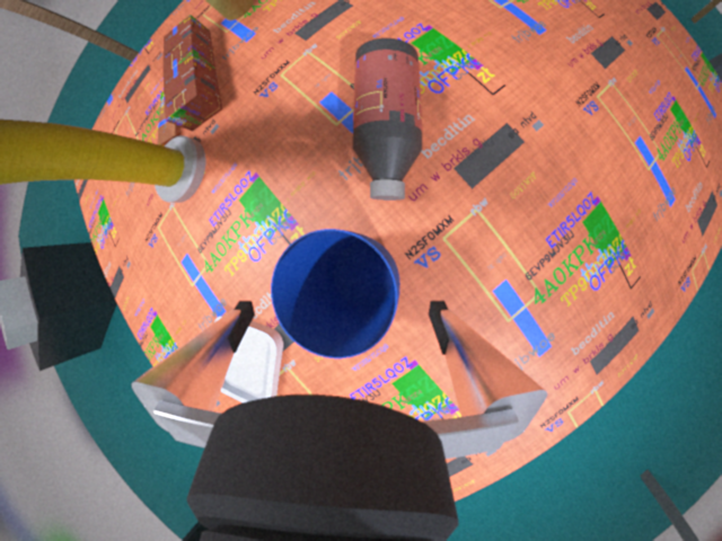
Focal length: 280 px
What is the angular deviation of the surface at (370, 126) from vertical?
69 degrees
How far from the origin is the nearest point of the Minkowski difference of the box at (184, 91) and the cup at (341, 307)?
23.6 cm
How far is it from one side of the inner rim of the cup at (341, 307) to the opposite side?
8.0 cm
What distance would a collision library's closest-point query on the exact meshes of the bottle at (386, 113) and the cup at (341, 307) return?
3.4 cm
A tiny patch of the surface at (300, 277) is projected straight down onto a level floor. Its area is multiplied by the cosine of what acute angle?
86 degrees
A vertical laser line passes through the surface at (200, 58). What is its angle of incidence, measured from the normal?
90 degrees
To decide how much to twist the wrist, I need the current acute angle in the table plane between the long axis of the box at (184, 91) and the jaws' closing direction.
70 degrees
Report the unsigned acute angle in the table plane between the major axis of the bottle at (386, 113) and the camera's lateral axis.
89 degrees
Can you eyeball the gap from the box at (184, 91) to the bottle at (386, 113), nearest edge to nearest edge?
18.0 cm
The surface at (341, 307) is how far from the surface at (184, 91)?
31.3 cm
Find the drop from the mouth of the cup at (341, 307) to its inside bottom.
10.7 cm
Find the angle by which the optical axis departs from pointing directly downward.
13 degrees
